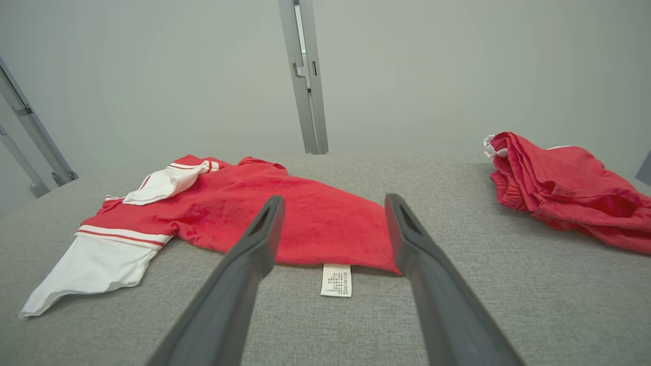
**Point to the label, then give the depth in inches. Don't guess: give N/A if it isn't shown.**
336,279, 9 in

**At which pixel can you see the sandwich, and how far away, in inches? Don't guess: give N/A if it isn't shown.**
N/A

